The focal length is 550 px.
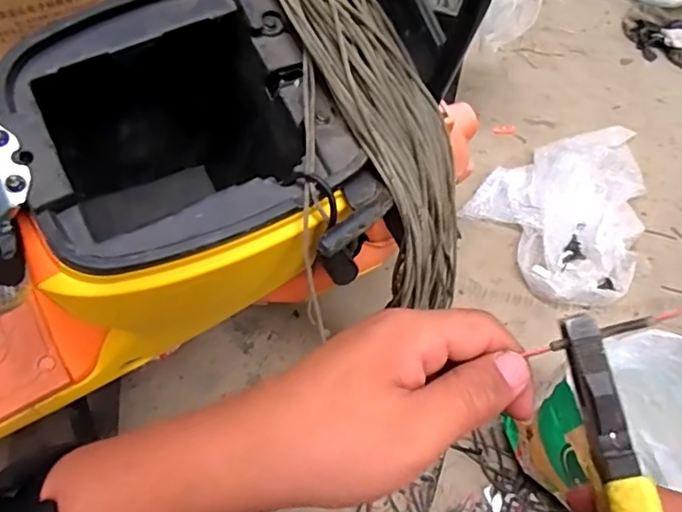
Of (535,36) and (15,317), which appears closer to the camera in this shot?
(15,317)

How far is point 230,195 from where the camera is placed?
0.460 m

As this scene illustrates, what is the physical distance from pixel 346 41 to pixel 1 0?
1.265 meters

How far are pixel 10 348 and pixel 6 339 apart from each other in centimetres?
1.4

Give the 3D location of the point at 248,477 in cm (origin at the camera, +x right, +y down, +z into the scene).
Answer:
(-3.5, 8.3, 20.9)

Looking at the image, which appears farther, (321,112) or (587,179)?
(587,179)

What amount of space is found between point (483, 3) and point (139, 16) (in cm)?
30.9

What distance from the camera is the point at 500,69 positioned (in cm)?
147.9

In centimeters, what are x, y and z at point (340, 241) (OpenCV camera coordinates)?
(-0.1, -1.2, 45.1)

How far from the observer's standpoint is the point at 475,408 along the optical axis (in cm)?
21.6

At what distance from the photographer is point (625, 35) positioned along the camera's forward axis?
1567mm

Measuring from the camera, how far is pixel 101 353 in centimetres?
67.1

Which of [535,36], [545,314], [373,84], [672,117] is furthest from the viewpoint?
[535,36]

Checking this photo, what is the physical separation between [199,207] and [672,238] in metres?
1.038

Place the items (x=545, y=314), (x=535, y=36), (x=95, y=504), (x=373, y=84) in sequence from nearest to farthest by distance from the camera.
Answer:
(x=95, y=504) < (x=373, y=84) < (x=545, y=314) < (x=535, y=36)

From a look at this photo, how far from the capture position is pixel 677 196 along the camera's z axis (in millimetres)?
1188

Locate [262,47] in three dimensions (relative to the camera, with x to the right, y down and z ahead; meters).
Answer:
(-0.074, -0.197, 0.507)

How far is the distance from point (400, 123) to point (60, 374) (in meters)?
0.527

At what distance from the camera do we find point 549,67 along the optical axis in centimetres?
149.9

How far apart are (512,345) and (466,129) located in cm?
65.4

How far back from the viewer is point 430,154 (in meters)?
0.478

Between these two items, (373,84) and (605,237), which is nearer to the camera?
(373,84)

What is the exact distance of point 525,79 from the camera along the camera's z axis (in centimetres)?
146.4
